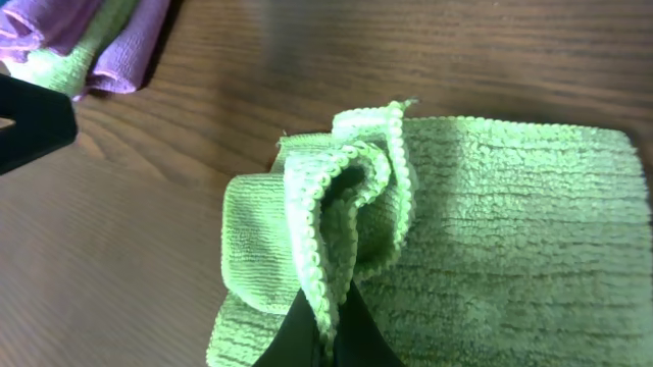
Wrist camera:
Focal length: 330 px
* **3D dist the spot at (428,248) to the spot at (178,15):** 26.3 cm
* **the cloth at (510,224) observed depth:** 11.8 cm
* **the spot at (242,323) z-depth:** 13.4 cm
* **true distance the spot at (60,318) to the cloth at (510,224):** 28.4 cm
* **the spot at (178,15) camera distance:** 26.3 cm
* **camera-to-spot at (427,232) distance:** 12.2 cm
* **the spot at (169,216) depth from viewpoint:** 21.0 cm
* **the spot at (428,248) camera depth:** 12.1 cm
